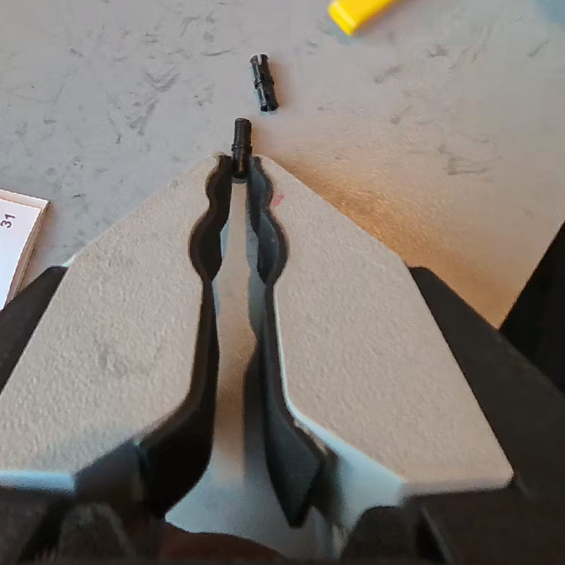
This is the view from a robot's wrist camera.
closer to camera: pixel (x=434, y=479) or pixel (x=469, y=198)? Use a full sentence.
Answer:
Looking at pixel (x=434, y=479) and pixel (x=469, y=198), the camera sits closer to pixel (x=434, y=479).
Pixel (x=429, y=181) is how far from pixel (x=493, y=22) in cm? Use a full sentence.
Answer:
The estimated distance from pixel (x=429, y=181) to pixel (x=493, y=22) is 5.3 centimeters.
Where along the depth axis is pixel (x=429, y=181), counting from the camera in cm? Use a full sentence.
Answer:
The distance from the camera to pixel (x=429, y=181) comes out to 15.2 centimeters.
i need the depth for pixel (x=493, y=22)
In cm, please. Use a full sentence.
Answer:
The scene depth at pixel (x=493, y=22) is 15.9 centimeters.
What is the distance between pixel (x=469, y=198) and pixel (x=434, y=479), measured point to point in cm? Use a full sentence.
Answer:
Going straight from pixel (x=469, y=198) to pixel (x=434, y=479) covers 9.9 centimeters.
